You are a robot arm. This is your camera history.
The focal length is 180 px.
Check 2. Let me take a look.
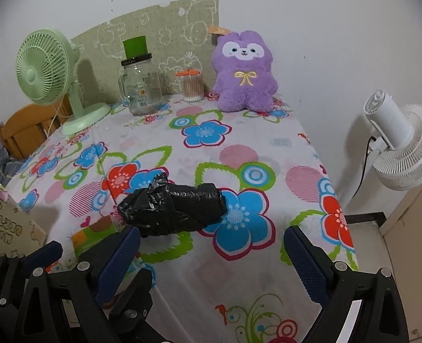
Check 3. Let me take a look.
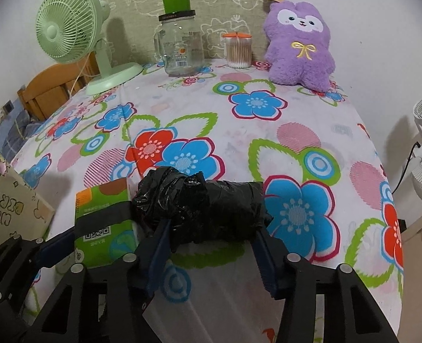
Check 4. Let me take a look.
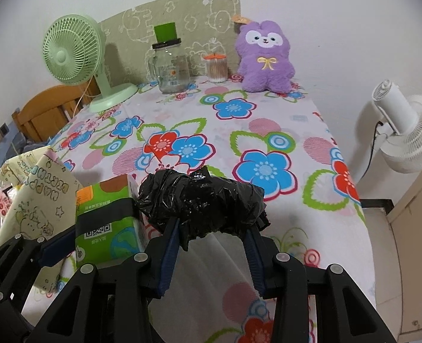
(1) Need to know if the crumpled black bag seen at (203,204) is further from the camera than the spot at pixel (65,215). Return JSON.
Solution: {"estimate": false}
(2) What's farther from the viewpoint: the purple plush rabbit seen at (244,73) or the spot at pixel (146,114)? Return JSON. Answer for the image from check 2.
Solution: {"estimate": "spot at pixel (146,114)"}
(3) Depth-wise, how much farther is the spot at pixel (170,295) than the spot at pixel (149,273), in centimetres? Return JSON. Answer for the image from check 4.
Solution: {"estimate_cm": 6.3}
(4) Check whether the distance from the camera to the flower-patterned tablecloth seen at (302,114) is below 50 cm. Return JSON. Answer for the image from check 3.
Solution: {"estimate": true}
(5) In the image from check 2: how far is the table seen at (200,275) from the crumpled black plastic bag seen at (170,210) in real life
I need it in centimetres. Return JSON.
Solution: {"estimate_cm": 6.2}
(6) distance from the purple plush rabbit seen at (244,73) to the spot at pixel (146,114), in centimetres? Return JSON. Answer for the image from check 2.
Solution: {"estimate_cm": 23.6}
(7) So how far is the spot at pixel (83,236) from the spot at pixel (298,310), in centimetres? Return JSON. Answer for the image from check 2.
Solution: {"estimate_cm": 20.2}
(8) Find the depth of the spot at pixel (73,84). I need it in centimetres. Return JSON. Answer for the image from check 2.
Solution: {"estimate_cm": 35.8}
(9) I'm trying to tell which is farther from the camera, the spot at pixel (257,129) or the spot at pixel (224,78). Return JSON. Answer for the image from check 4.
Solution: {"estimate": "spot at pixel (224,78)"}
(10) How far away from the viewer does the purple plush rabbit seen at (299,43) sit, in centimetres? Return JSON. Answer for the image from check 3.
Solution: {"estimate_cm": 23.3}
